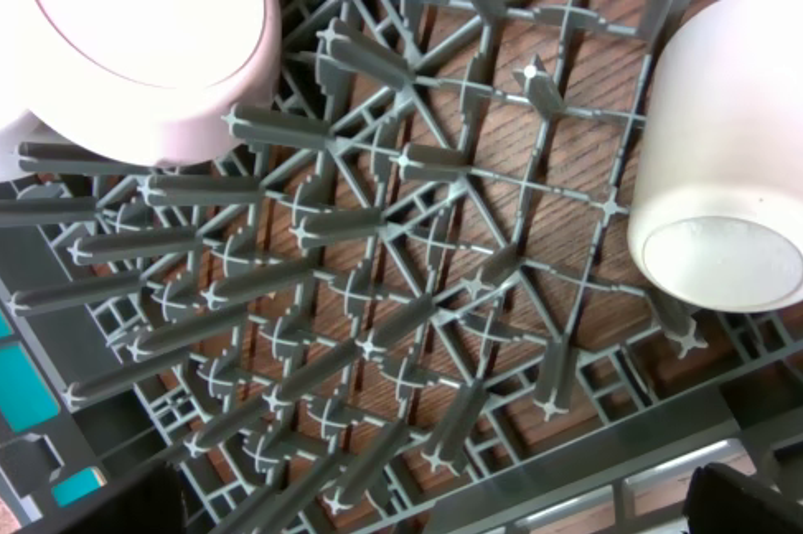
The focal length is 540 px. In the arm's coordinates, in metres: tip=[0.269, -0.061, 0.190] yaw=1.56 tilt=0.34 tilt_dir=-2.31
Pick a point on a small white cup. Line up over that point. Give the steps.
Small white cup: pixel (754, 149)
Where the gripper would land: (531, 291)
Offset right in the picture ≈ 0.066 m
Offset up in the picture ≈ 0.064 m
Picture right, in the arm's axes = (cos(yaw), sin(yaw)) = (cos(1.56), sin(1.56)) = (0.011, 1.000)
Picture up, in the arm's axes = (-sin(yaw), cos(yaw)) = (-1.000, 0.011)
Move = offset right × picture right + offset up × picture up = 0.066 × (0.011, 1.000) + 0.064 × (-1.000, 0.011) = (-0.063, 0.067) m
Goal = tip + move = (0.269, -0.061) + (-0.063, 0.067) = (0.206, 0.006) m
Length of the move = √((-0.063)² + 0.067²) = 0.092 m
Lined up already (within 0.02 m)? 0.092 ≥ 0.02, so no
